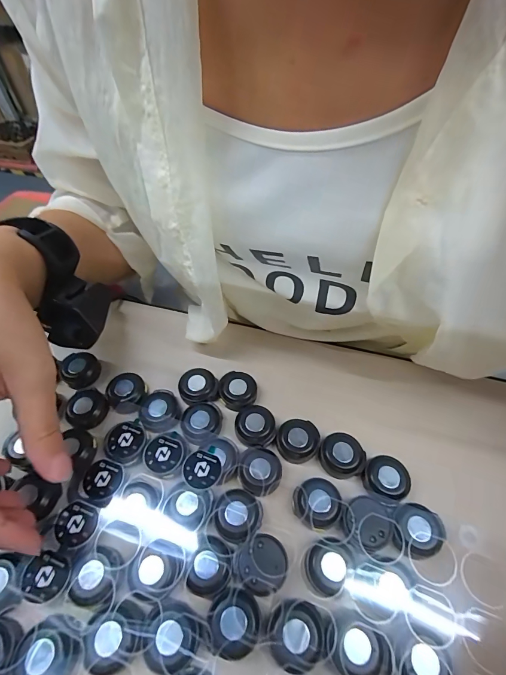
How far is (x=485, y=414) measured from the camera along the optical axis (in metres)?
0.27

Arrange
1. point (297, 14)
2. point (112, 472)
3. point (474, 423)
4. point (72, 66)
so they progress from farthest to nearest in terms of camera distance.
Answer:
1. point (474, 423)
2. point (112, 472)
3. point (72, 66)
4. point (297, 14)

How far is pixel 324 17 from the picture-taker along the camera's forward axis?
136 millimetres

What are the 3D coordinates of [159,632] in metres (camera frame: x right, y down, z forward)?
(-0.048, 0.153, 0.176)

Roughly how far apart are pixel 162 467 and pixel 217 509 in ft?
0.15

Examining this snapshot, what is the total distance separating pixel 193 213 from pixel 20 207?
87.8 centimetres

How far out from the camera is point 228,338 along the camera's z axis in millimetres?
298

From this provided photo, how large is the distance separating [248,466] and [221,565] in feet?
0.19

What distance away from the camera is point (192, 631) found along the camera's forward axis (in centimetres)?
17.6

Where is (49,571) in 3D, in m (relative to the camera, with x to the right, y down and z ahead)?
(-0.114, 0.131, 0.190)

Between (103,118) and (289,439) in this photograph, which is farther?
(289,439)

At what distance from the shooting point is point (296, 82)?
15.6 cm

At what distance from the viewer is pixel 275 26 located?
0.479ft

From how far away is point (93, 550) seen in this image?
0.644ft

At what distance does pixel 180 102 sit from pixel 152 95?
0.069ft

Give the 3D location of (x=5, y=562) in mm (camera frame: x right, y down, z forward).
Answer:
(-141, 128, 193)

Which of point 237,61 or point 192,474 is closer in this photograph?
point 237,61

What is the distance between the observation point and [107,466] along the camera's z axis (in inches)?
8.80

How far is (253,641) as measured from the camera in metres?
0.17

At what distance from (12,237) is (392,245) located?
0.725 feet

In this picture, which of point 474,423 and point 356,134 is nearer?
point 356,134

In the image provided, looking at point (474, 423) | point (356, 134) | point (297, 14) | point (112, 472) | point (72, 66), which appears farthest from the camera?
point (474, 423)

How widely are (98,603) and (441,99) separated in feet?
0.97
